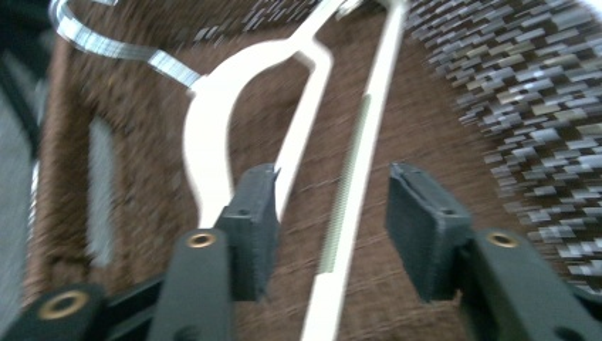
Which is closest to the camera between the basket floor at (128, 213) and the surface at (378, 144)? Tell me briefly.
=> That would be the basket floor at (128, 213).
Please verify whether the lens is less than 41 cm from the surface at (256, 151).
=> yes
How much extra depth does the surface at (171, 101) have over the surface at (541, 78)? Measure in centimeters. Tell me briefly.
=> The surface at (171, 101) is 9.1 cm farther back.
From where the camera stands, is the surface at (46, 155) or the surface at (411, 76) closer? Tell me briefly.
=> The surface at (46, 155) is in front.
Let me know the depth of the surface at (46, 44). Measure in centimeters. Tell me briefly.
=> Somewhere near 99.5 cm.
